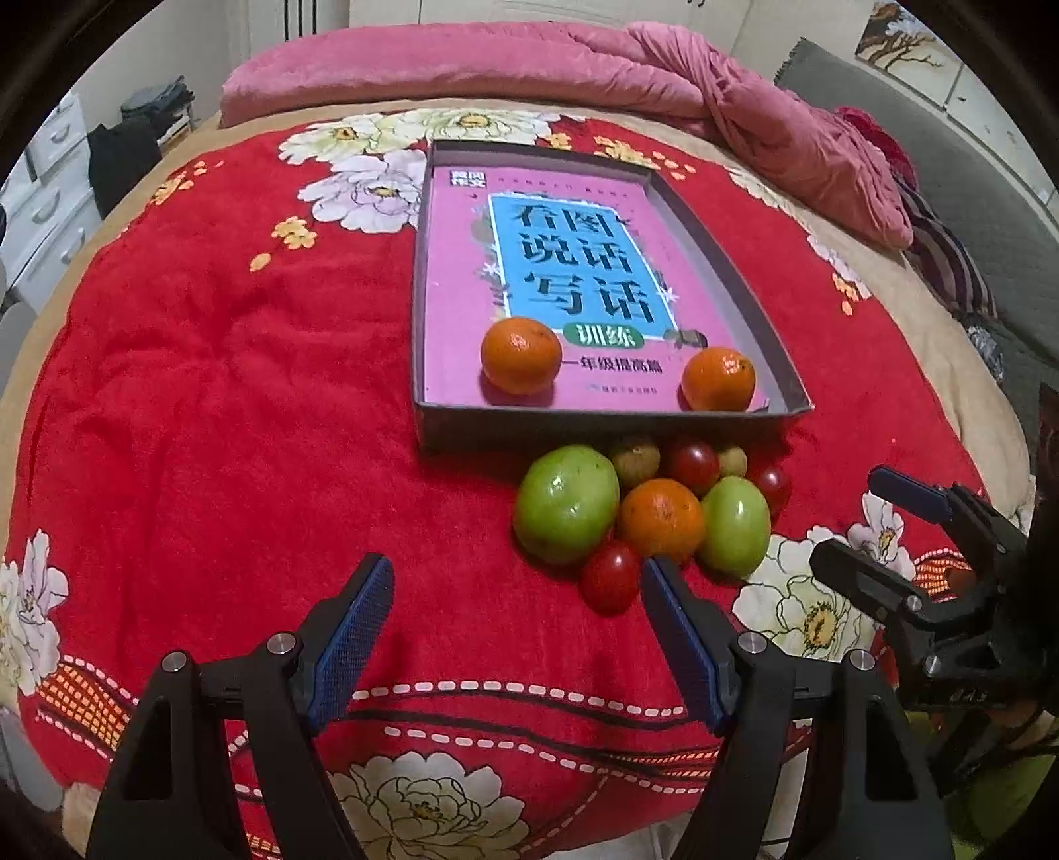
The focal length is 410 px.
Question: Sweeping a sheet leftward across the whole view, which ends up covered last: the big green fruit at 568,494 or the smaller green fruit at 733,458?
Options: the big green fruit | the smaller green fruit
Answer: the big green fruit

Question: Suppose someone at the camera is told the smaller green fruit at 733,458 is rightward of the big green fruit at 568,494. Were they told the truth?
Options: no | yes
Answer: yes

